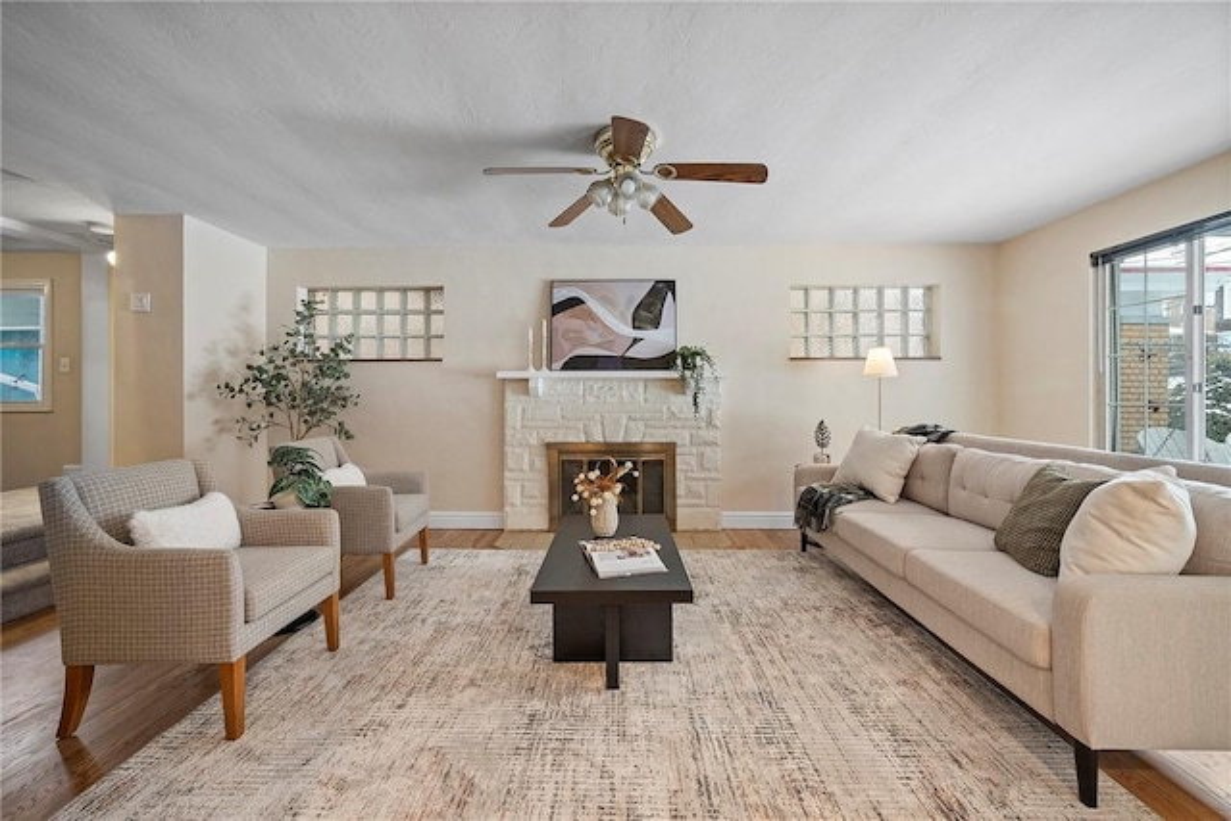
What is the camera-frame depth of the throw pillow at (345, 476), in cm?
328.7
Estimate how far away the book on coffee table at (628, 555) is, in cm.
230.9
